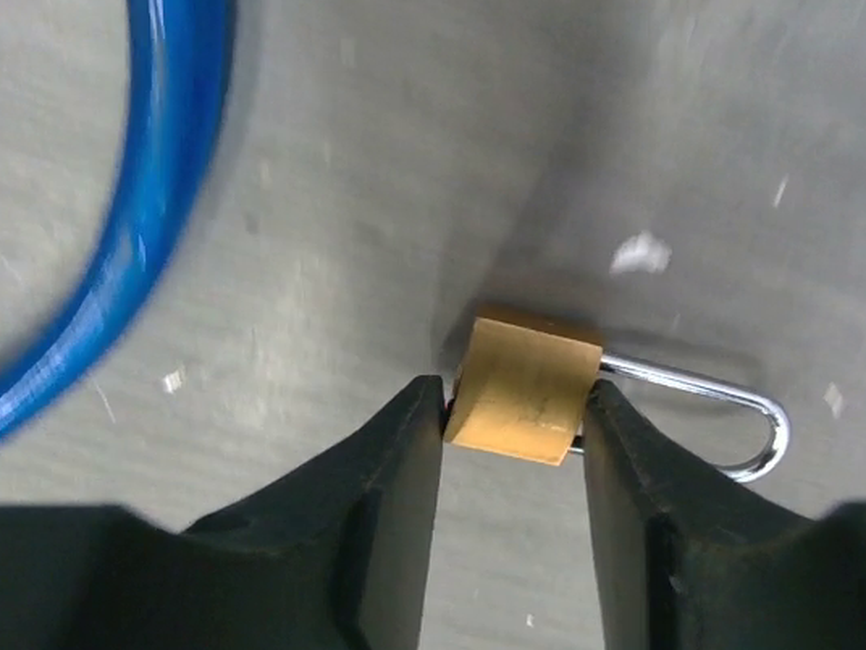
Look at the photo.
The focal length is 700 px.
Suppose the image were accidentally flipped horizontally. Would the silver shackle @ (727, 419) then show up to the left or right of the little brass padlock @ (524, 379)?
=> left
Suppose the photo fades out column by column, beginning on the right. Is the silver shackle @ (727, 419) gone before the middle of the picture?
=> yes
